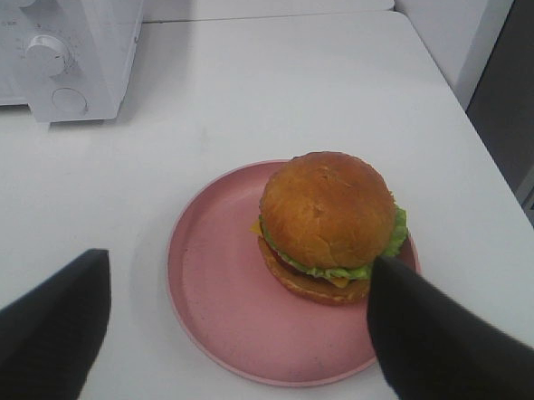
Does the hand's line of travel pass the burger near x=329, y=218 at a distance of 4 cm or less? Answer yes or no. no
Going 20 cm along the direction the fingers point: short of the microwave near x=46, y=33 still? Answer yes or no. yes
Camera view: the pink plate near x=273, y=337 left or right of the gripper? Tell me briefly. Horizontally, the pink plate near x=273, y=337 is offset from the gripper to the right.
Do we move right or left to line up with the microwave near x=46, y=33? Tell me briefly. With the gripper as reference, the microwave near x=46, y=33 sits to the left.
